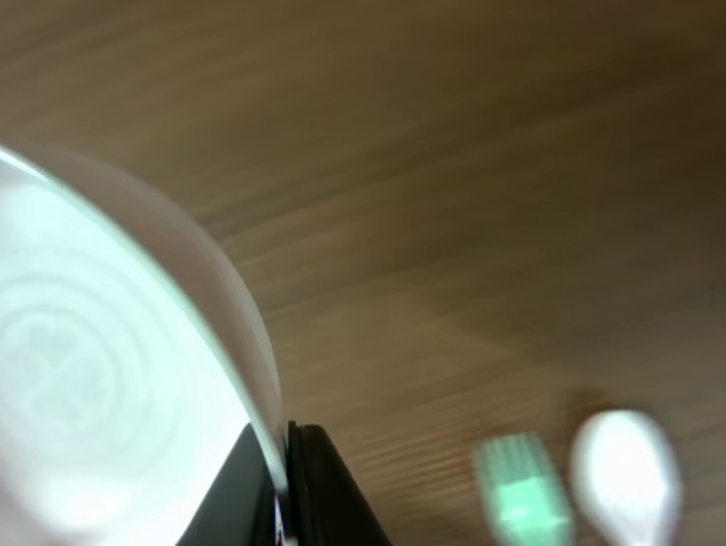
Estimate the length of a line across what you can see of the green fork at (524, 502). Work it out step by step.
True size ~ 3.3 cm
Endpoints: (484, 511), (563, 494)
Size in the image = sqrt((563 - 484)**2 + (511 - 494)**2) = 81 px
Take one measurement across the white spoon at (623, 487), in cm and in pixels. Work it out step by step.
True size ~ 4.2 cm
Endpoints: (574, 487), (680, 487)
Size in the image = 680 - 574 = 106 px
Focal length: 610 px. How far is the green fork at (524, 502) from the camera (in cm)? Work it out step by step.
Distance = focal length * true size / size in the image = 610 * 3.3 / 81 = 24.9 cm
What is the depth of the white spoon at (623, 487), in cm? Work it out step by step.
Distance = focal length * true size / size in the image = 610 * 4.2 / 106 = 24.2 cm
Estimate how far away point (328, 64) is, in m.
0.28
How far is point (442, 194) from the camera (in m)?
0.26
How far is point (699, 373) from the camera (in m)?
0.24
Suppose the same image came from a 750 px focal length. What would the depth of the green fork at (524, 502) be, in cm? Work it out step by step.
Distance = focal length * true size / size in the image = 750 * 3.3 / 81 = 30.6 cm
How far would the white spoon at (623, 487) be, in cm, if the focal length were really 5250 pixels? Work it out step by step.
Distance = focal length * true size / size in the image = 5250 * 4.2 / 106 = 208.0 cm
